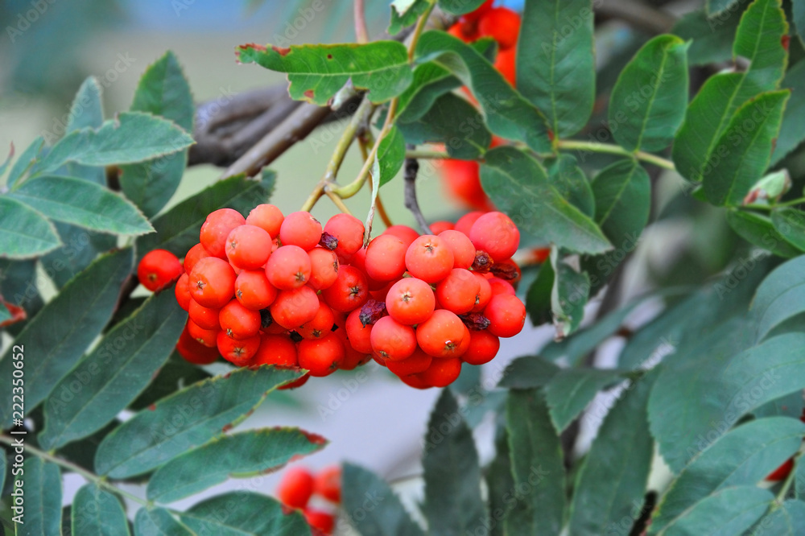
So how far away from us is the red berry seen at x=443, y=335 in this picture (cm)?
18.5
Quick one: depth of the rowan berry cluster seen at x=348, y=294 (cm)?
19.0
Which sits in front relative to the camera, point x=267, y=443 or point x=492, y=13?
point x=267, y=443
